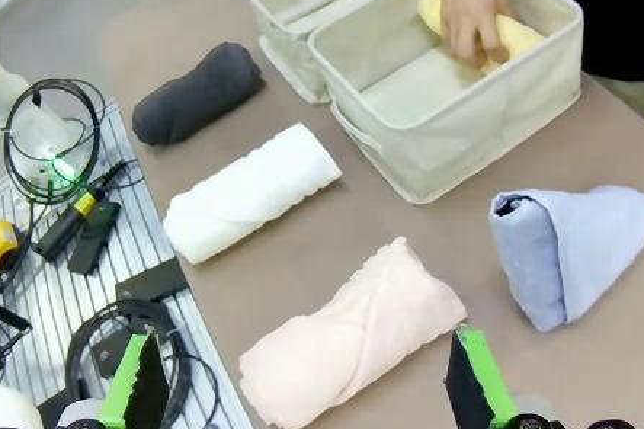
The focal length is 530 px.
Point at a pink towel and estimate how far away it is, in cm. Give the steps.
Pixel: (390, 310)
Edge pixels: (257, 409), (432, 276)
Span in pixels = √((432 - 257)² + (409 - 276)²) = 220 px
Real span ≈ 20.7 cm
Distance from the camera = focal length · real span / span in pixels = 530 · 20.7 / 220 = 49.9 cm
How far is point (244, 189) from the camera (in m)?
0.616
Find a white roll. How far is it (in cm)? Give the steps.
Pixel: (250, 191)
Edge pixels: (170, 240), (323, 148)
Span in pixels = √((323 - 170)² + (240 - 148)²) = 179 px
Real span ≈ 21.6 cm
Distance from the camera = focal length · real span / span in pixels = 530 · 21.6 / 179 = 64.0 cm
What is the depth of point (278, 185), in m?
0.619
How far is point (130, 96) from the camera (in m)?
0.910
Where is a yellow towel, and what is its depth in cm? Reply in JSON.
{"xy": [429, 9], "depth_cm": 67.3}
